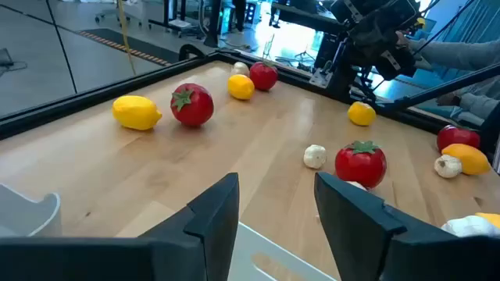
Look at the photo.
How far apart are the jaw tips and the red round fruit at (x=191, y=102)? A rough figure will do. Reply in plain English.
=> Approximately 30 centimeters.
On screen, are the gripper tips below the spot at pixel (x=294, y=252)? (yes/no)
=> No.
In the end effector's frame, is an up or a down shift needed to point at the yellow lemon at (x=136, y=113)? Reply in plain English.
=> The gripper should go down.
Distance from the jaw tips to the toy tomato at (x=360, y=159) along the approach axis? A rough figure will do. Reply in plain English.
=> Something like 22 centimeters.
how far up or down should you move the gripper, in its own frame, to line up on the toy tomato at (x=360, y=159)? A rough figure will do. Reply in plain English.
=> The gripper should go 8 centimeters down.
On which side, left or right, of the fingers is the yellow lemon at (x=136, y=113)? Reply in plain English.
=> For the yellow lemon at (x=136, y=113), it's left.
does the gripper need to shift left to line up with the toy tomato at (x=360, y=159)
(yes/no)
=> no
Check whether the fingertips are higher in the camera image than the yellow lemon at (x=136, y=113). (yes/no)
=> No.
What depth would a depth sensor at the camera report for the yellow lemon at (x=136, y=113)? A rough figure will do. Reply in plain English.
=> 36 centimeters or so.
